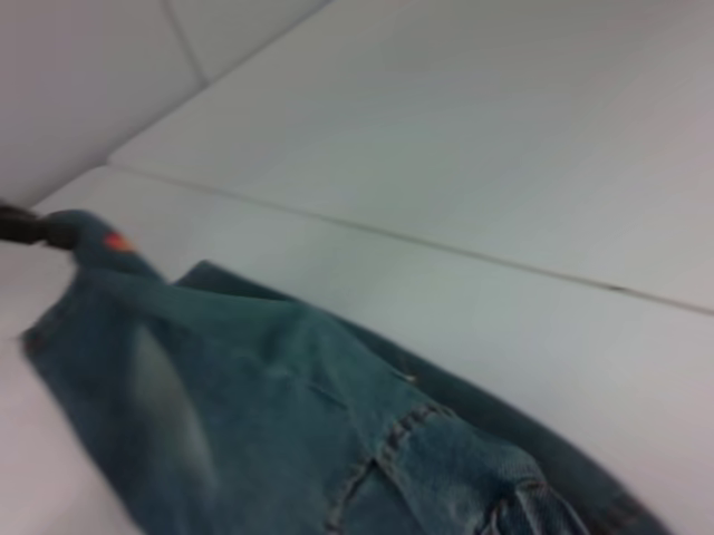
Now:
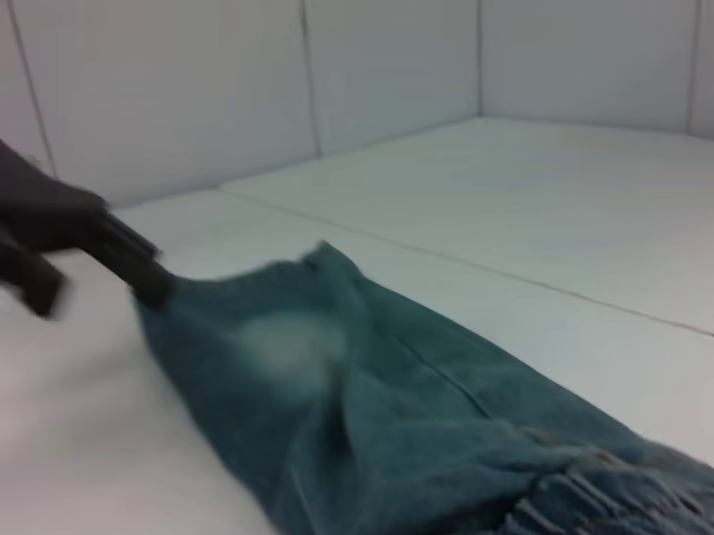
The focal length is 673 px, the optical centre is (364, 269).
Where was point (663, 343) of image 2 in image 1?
[558, 314]
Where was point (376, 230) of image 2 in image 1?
[277, 197]
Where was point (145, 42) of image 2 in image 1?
out of view
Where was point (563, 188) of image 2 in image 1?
[462, 84]
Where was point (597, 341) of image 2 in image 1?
[496, 326]
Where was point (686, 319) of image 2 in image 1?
[581, 271]
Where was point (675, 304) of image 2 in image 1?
[571, 251]
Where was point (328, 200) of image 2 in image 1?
[225, 158]
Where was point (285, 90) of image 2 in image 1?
[145, 36]
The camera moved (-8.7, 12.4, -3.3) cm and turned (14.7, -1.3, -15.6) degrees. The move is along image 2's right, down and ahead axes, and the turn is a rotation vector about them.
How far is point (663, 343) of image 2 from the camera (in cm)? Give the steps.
Match in image 1: (558, 314)
Lens distortion: small
Corrected for the turn = (558, 314) rotated by (-14.7, 1.3, 15.6) degrees = (542, 551)
Disparity in y = 551 - 343 = 208 px
Pixels from centre = 551 - 269 = 282 px
Depth = (focal length * move down - pixels from centre * move ahead) / disparity = (673 * 12.4 - 282 * (-3.3)) / 208 = (8345.2 - (-930.6)) / 208 = 9275.8 / 208 = 44.6 cm
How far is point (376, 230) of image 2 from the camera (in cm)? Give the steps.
Match in image 1: (277, 197)
Lens distortion: small
Corrected for the turn = (277, 197) rotated by (-14.7, 1.3, 15.6) degrees = (291, 350)
Disparity in y = 350 - 230 = 120 px
Pixels from centre = 350 - 269 = 81 px
Depth = (focal length * move down - pixels from centre * move ahead) / disparity = (673 * 12.4 - 81 * (-3.3)) / 120 = (8345.2 - (-267.3)) / 120 = 8612.5 / 120 = 71.8 cm
